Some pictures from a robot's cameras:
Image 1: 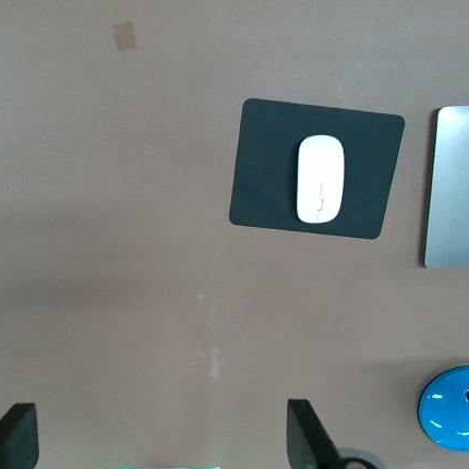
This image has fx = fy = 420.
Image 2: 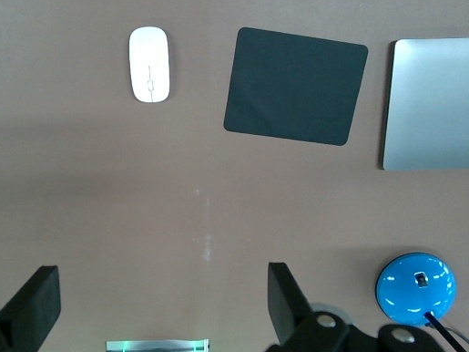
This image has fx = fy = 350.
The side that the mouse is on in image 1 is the right.
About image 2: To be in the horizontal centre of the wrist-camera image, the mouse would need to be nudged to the right.
